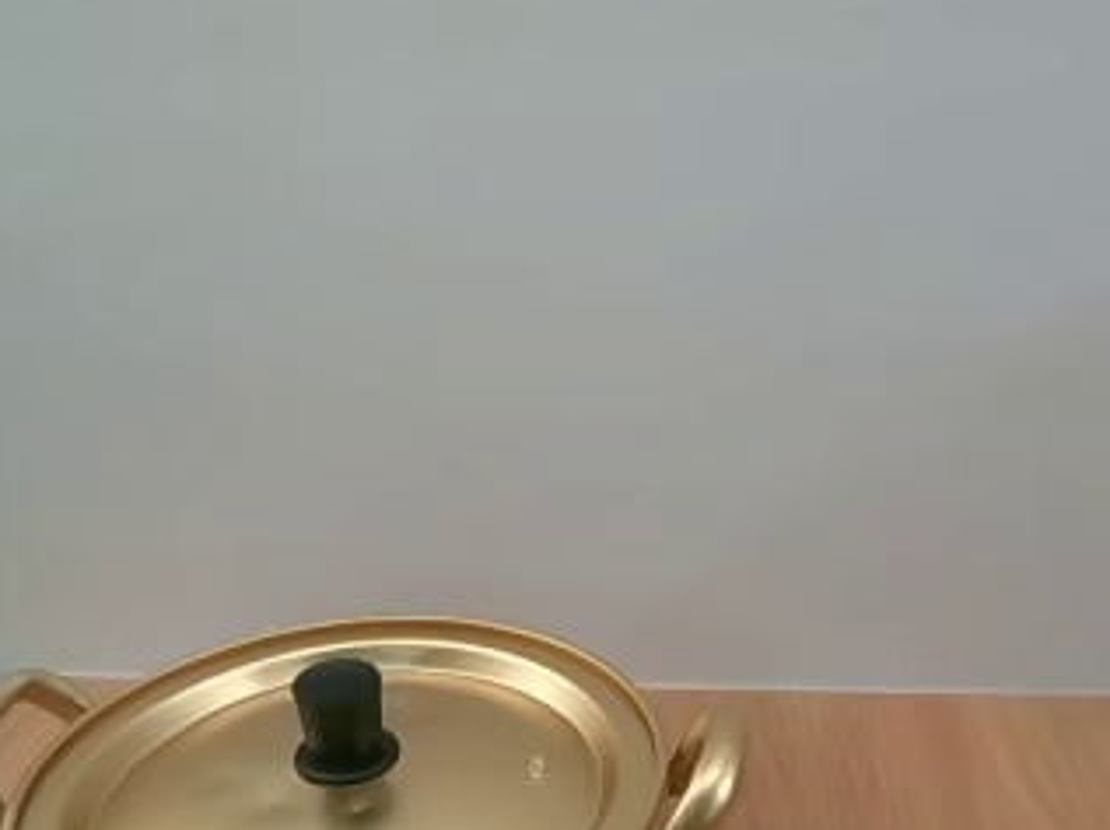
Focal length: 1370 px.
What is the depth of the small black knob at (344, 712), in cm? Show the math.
Physical size: about 3.3 cm
Endpoints: (342, 656), (347, 785)
Apparent size = sqrt((347 - 342)^2 + (785 - 656)^2) = 129 px
Depth = focal length * physical size / apparent size = 1370 * 3.3 / 129 = 35.0 cm
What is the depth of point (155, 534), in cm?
51.9
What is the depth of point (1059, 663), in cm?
52.2
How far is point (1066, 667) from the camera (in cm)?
52.2
